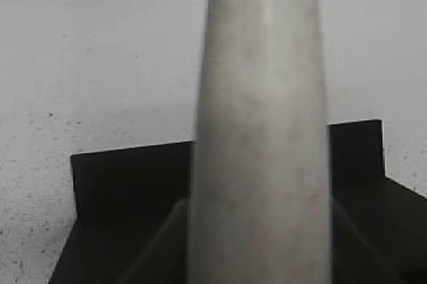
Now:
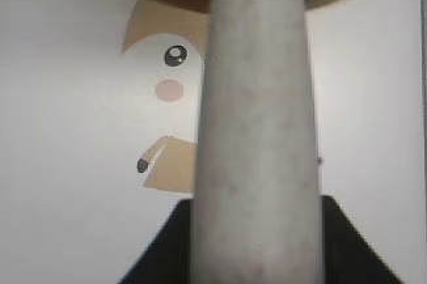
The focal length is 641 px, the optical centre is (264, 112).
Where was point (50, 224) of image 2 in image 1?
out of view
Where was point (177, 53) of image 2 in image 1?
out of view
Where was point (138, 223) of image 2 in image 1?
out of view
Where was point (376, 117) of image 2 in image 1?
out of view
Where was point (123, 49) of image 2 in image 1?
out of view
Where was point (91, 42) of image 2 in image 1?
out of view
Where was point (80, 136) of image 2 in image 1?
out of view
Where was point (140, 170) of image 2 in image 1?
out of view
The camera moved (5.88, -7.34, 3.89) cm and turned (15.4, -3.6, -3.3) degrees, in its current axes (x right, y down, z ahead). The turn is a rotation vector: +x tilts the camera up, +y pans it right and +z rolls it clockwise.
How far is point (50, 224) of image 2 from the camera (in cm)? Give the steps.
In image 1: out of view, so can't triangulate
Depth by eye ≈ 28.7 cm
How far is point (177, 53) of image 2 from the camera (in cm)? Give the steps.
In image 1: out of view, so can't triangulate
Depth by eye ≈ 30.6 cm
